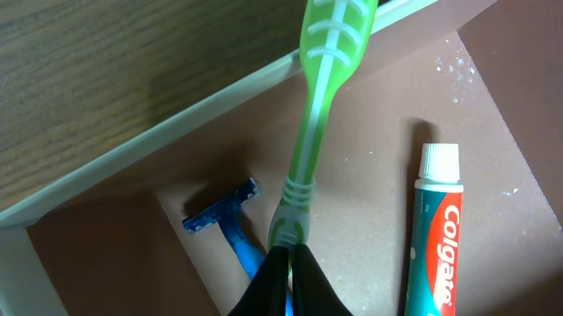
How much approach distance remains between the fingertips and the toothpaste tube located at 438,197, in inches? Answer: 1.7 in from the fingertips.
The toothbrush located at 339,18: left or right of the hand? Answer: Looks like right.
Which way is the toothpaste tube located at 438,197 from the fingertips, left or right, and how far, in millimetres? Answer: About 74 mm to the right, I think.
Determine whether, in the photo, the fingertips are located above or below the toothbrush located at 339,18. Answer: In the photo, the fingertips are below the toothbrush located at 339,18.
